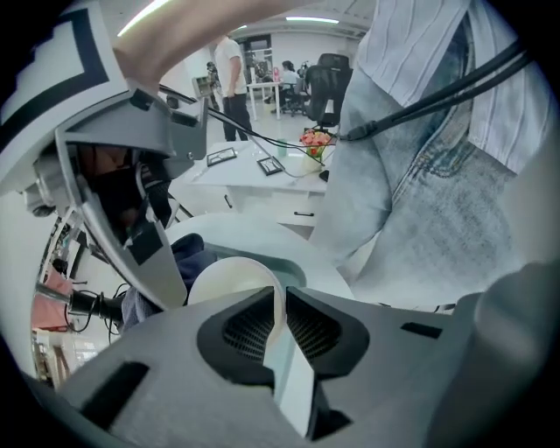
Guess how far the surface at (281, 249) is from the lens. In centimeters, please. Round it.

~21 centimetres

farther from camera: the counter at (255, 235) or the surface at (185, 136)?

The counter at (255, 235)

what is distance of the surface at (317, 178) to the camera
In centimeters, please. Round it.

~68 centimetres

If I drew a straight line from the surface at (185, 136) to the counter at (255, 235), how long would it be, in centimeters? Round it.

~17 centimetres

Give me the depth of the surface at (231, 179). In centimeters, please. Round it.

~69 centimetres

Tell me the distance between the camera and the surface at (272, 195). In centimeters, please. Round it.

~76 centimetres

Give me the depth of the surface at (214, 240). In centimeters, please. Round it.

~22 centimetres

